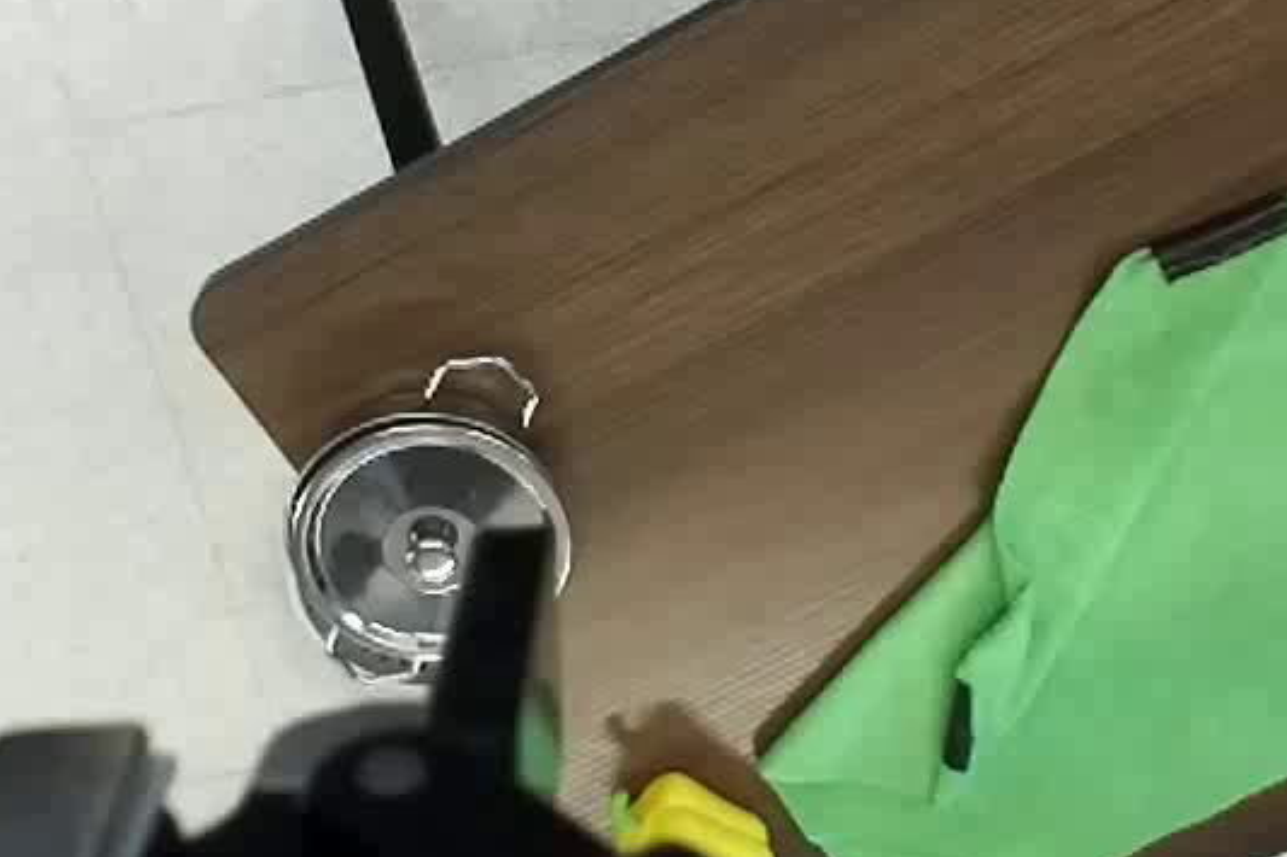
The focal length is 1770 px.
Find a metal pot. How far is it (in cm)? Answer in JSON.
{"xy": [428, 476], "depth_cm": 63.8}
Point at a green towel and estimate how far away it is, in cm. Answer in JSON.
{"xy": [1160, 626], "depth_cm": 74.7}
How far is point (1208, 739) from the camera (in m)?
0.78
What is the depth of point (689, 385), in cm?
66.5
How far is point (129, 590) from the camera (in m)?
1.59
